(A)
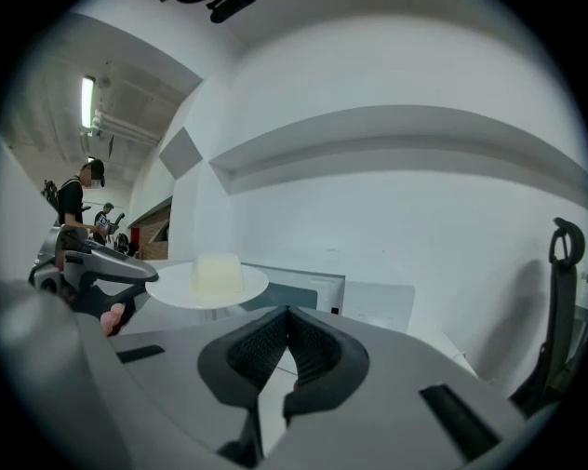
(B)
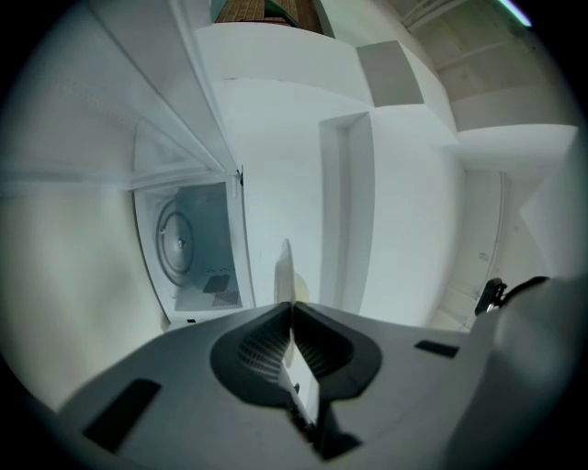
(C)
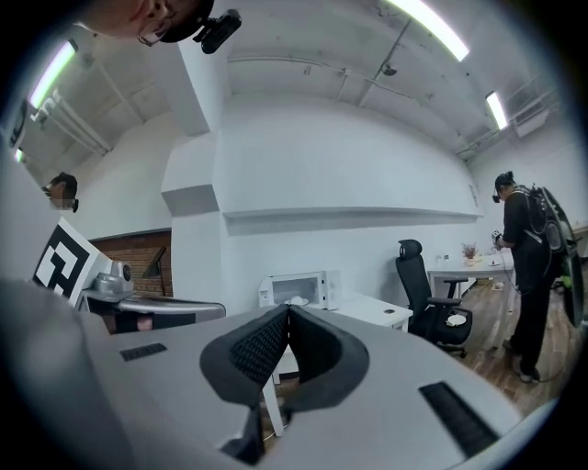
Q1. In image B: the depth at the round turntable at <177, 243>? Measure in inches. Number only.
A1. 11.9

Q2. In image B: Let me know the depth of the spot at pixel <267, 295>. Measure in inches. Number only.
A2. 24.1

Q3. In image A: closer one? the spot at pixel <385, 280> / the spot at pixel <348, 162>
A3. spot at pixel <385, 280>

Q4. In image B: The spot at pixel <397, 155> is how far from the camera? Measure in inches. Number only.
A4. 18.2

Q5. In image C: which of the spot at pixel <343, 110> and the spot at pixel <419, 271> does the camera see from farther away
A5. spot at pixel <343, 110>

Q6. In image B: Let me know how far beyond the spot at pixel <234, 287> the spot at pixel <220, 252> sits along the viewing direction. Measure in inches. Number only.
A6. 4.7

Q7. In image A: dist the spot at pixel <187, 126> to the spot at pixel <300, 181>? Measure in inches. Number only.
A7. 24.9

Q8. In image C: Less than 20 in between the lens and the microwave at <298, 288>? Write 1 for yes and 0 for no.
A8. 0

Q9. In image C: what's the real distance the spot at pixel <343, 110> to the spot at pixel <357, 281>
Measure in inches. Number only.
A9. 77.5

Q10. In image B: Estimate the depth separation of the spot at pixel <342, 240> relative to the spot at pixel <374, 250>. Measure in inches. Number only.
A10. 5.6

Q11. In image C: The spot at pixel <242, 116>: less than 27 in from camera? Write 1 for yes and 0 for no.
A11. 0

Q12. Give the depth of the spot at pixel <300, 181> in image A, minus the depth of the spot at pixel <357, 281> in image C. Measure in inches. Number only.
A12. -22.0

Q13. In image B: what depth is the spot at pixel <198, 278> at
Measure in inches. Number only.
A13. 14.3

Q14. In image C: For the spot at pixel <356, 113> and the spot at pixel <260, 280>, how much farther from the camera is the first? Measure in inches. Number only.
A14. 13.3

